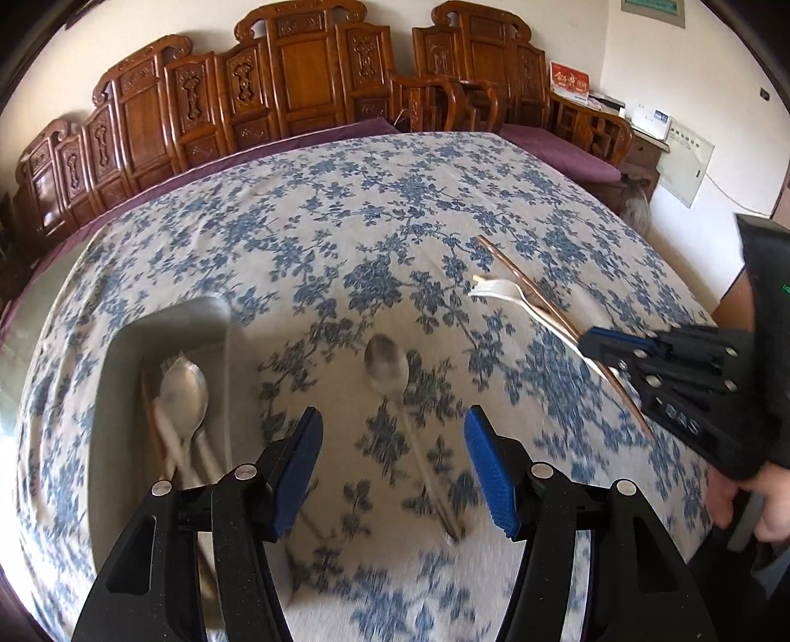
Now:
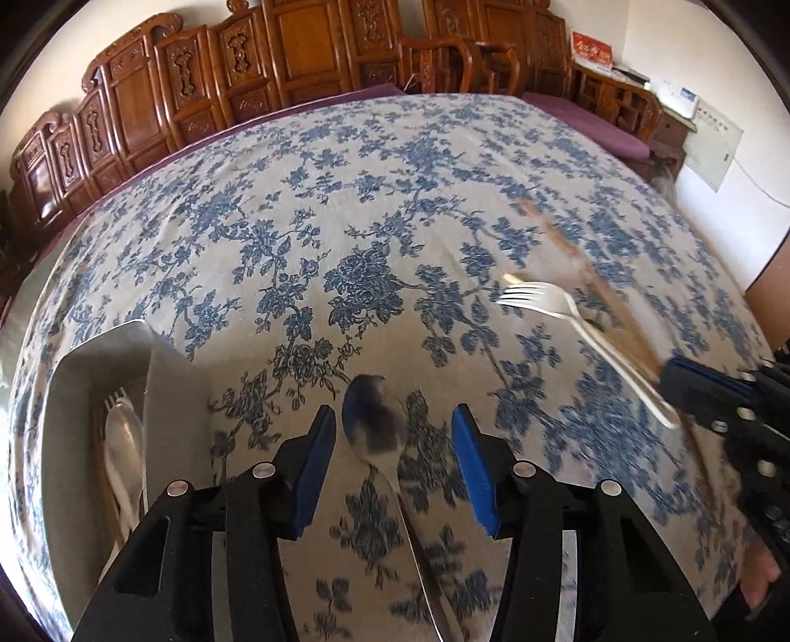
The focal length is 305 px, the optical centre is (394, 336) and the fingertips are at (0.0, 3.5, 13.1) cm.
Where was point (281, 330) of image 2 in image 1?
[313, 313]
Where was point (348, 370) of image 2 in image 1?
[365, 337]
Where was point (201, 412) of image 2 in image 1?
[252, 370]
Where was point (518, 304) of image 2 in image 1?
[483, 295]
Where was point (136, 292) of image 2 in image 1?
[176, 288]
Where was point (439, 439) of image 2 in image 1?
[430, 379]
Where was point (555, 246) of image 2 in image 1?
[514, 256]
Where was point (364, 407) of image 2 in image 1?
[378, 359]
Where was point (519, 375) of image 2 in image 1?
[484, 340]
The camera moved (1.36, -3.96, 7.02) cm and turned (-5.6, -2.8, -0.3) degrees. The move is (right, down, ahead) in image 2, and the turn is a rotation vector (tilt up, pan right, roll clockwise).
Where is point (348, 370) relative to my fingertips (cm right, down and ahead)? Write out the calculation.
In image 1: (365, 337)
Lens distortion: small
Without the rotation = (365, 337) rotated by (5.6, 2.8, 0.3) degrees = (380, 307)
Parallax in y = 307 - 370 = -63 px
Pixels from centre = 307 - 336 = -29 px
Depth = (focal length * move down - pixels from centre * move ahead) / parallax = (305 * (-3.96) - (-29) * 7.02) / (-63) = (-1207.8 - (-203.58)) / (-63) = -1004.22 / (-63) = 15.9 cm
Right of the camera = (x - centre x) * depth / focal length = (348 - 394) * 15.9 / 305 = -2.4 cm
Down from the camera = (y - centre y) * depth / focal length = (370 - 336) * 15.9 / 305 = 1.8 cm
From the fingertips = (right, down, depth) - fingertips = (-2.4, 1.8, 15.9) - (0.0, 3.5, 13.1) = (-2.4, -1.7, 2.8) cm
Is that point where the fingertips would close? no
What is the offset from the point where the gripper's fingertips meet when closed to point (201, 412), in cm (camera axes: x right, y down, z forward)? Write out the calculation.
In image 1: (252, 370)
Lens distortion: too large to triangulate
Depth by eye ~ 13.8 cm
Right of the camera ~ -10.5 cm
Down from the camera ~ 4.1 cm
From the fingertips = (right, down, depth) - fingertips = (-10.5, 4.1, 13.8) - (0.0, 3.5, 13.1) = (-10.5, 0.6, 0.7) cm
Is that point where the fingertips would close? no
